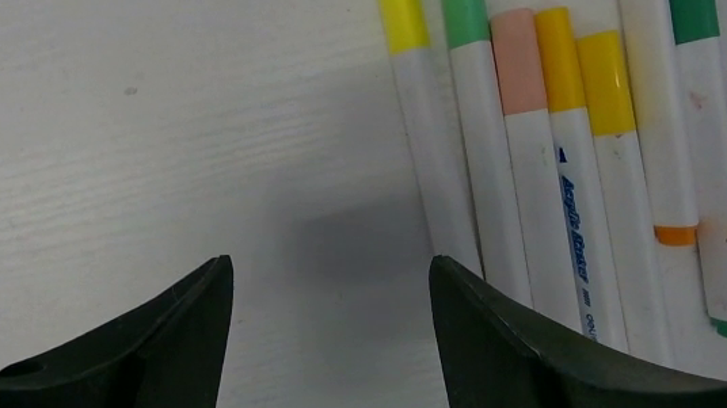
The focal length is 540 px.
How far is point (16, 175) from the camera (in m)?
0.181
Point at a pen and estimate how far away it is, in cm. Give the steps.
Pixel: (442, 187)
Endpoints: (404, 119), (443, 110)
Size in pixels = √((443 - 404)² + (119 - 110)²) = 40 px
True size ≈ 1.3 cm
Depth = focal length · true size / size in pixels = 540 · 1.3 / 40 = 17.6 cm
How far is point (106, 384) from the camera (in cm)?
6.6
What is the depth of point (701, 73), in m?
0.158
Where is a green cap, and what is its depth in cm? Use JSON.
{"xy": [467, 25], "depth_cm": 15.9}
